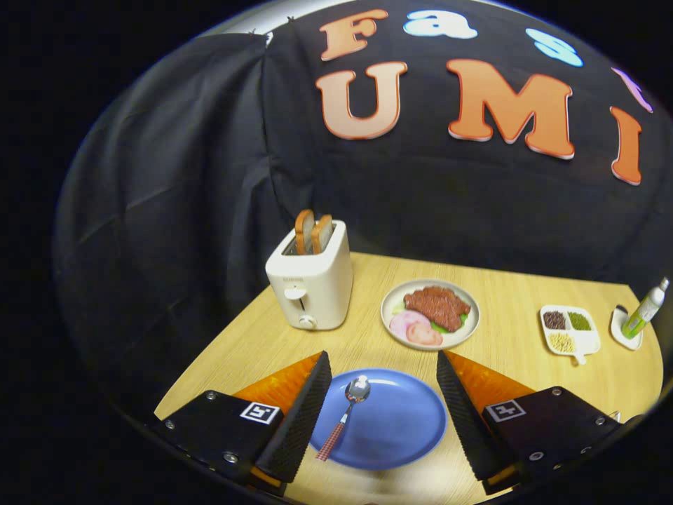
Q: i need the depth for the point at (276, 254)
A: approx. 41 centimetres
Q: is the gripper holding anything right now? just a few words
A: no, it's empty
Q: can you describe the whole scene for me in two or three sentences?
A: an open gripper is over a light wooden table set with a plate with a spoon on it, a toaster with bread sticking out, and a dish of food that looks like meat with sliced vegetables. there's also a small divided dish of toppings and a bottle off to the right. a dark cloth hangs behind it all with big colorful letters on it.
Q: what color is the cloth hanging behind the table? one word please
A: black
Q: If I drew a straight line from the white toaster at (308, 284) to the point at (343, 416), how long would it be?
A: approx. 24 centimetres
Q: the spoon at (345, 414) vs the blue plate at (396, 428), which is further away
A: the spoon
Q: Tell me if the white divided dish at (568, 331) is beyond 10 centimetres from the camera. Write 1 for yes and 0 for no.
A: 1
